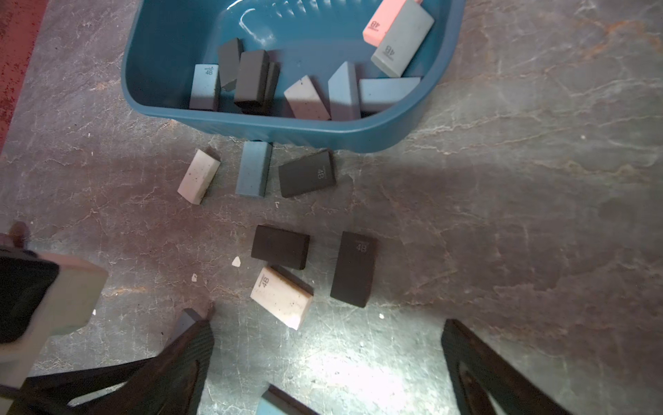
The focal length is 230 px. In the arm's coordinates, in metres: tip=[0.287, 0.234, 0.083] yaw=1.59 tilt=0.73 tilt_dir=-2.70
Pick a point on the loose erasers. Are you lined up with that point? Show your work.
Loose erasers: at (280, 296)
Going straight down, the gripper lands at: (361, 304)
Offset right in the picture ≈ -0.061 m
Offset up in the picture ≈ 0.001 m
Picture right, in the arm's axes = (cos(yaw), sin(yaw)) = (cos(1.59), sin(1.59)) = (-0.019, 1.000)
Picture up, in the arm's axes = (-sin(yaw), cos(yaw)) = (-1.000, -0.019)
Move = offset right × picture right + offset up × picture up = -0.061 × (-0.019, 1.000) + 0.001 × (-1.000, -0.019) = (0.000, -0.061) m
New position = tip + move = (0.287, 0.234) + (0.000, -0.061) = (0.287, 0.173) m
Distance to move = √(0.000² + (-0.061)²) = 0.061 m
Lined up (within 0.02 m)? 0.061 ≥ 0.02, so no
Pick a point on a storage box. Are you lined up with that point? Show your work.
Storage box: at (287, 128)
Going straight down, the gripper lands at: (361, 304)
Offset right in the picture ≈ -0.027 m
Offset up in the picture ≈ 0.094 m
Picture right, in the arm's axes = (cos(yaw), sin(yaw)) = (cos(1.59), sin(1.59)) = (-0.019, 1.000)
Picture up, in the arm's axes = (-sin(yaw), cos(yaw)) = (-1.000, -0.019)
Move = offset right × picture right + offset up × picture up = -0.027 × (-0.019, 1.000) + 0.094 × (-1.000, -0.019) = (-0.093, -0.029) m
New position = tip + move = (0.287, 0.234) + (-0.093, -0.029) = (0.194, 0.205) m
Distance to move = √((-0.093)² + (-0.029)²) = 0.097 m
Lined up (within 0.02 m)? 0.097 ≥ 0.02, so no
